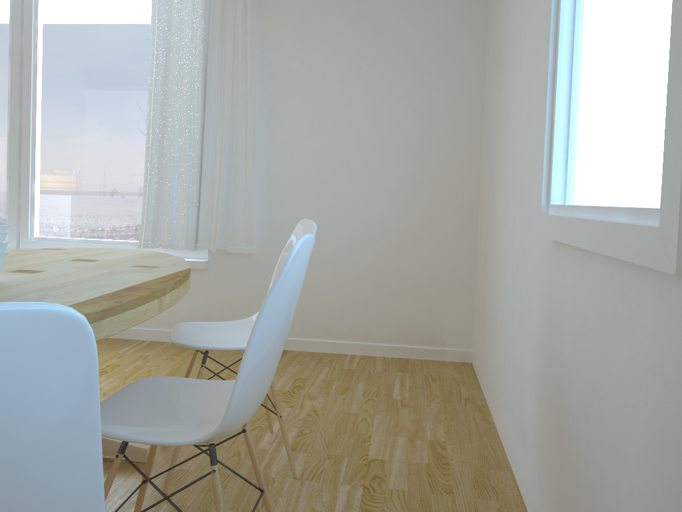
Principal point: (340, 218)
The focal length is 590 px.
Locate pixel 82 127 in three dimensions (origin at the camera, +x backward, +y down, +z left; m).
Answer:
(-3.98, -0.61, 1.74)

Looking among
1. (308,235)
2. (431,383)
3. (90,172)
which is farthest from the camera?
(90,172)

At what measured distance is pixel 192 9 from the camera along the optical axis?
12.1 ft

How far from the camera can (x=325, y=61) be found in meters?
3.68

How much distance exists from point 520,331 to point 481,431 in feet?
2.13

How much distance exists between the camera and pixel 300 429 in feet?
8.19

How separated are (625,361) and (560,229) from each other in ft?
1.37

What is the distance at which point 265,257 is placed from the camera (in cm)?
377

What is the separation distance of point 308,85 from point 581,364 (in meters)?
2.70

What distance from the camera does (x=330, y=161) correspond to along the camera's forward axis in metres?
3.70

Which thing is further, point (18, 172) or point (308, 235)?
point (18, 172)

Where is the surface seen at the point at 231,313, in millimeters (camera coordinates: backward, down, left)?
(-3807, 612, 708)

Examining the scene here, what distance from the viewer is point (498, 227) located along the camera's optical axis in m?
2.78

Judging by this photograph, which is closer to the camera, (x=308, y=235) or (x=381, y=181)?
(x=308, y=235)

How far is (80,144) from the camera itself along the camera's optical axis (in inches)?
157

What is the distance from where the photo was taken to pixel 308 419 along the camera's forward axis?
262 centimetres

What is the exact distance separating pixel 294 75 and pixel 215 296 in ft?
4.91

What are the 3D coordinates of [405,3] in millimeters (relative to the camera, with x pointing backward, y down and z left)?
(-3612, -1321, -398)

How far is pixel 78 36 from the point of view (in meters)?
3.96

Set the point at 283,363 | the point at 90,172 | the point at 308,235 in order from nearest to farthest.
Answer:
the point at 308,235
the point at 283,363
the point at 90,172

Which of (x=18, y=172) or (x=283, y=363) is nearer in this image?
(x=283, y=363)

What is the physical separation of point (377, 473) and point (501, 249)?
112 centimetres

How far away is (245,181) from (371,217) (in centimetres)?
82
